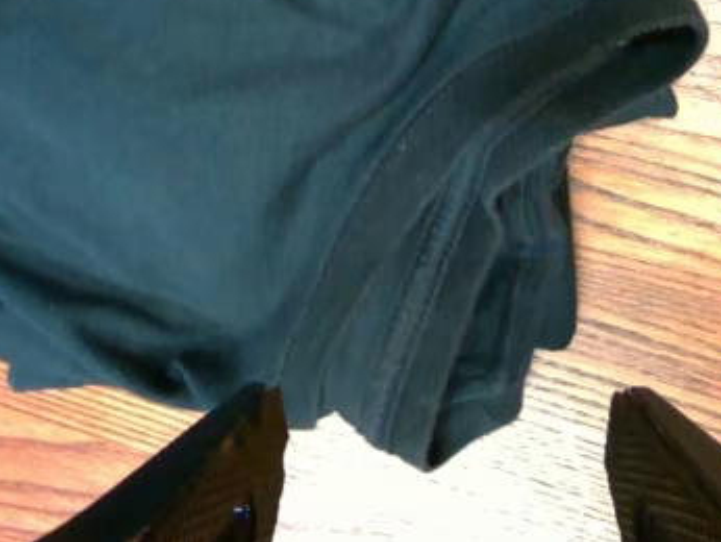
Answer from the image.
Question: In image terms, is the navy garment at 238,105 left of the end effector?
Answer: yes

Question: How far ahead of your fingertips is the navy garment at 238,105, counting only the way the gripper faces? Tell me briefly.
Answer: Approximately 0.10 metres.

